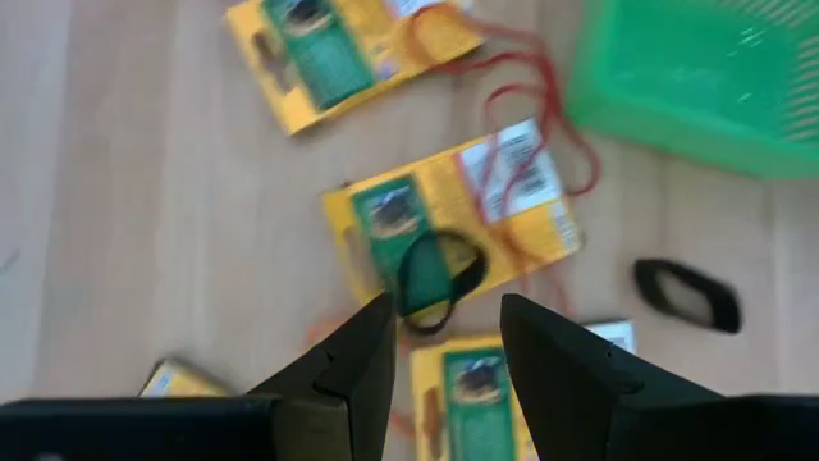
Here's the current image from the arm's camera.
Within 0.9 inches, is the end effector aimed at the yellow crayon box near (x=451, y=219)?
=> Yes.
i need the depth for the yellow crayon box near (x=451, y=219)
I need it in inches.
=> 7.8 inches.
